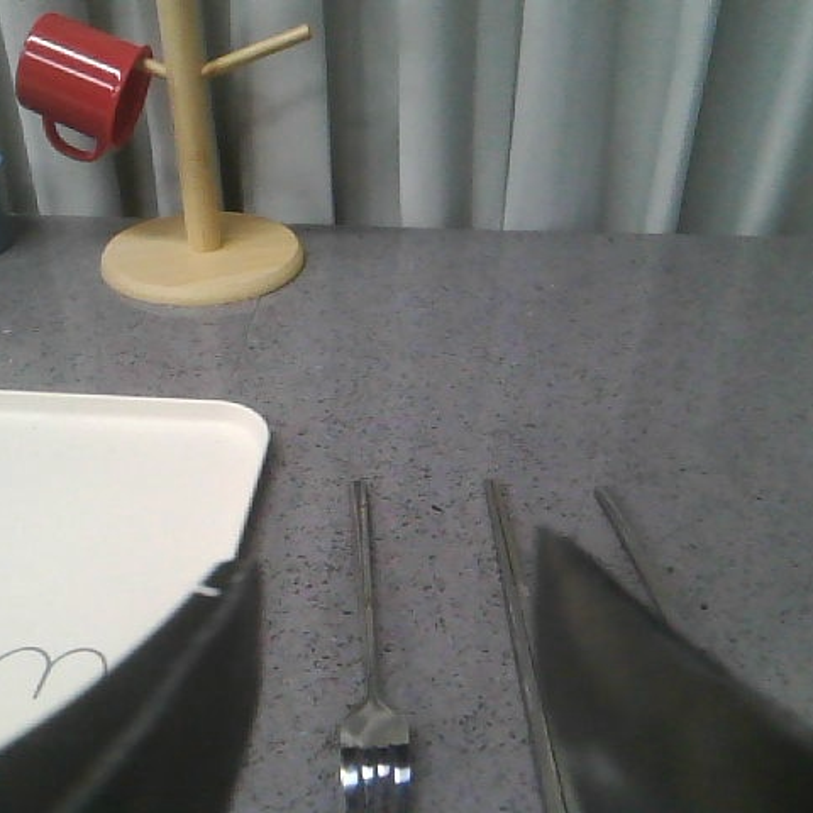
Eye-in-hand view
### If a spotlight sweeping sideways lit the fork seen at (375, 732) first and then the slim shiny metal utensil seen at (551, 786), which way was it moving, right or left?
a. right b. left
a

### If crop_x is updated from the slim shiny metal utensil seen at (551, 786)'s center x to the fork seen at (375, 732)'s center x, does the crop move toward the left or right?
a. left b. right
a

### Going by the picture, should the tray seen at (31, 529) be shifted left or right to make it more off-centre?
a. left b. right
a

